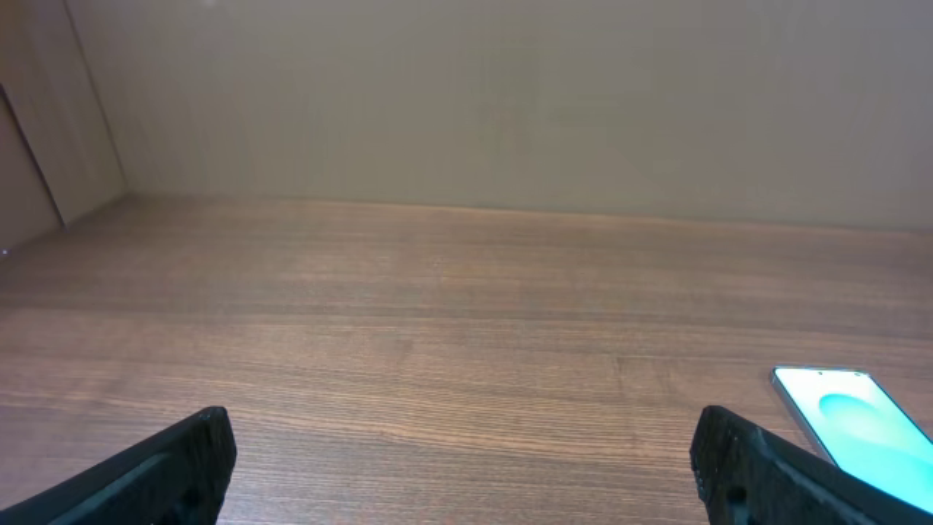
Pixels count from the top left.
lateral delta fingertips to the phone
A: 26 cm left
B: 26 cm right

B

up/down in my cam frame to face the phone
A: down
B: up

A

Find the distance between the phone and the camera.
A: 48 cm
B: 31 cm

B

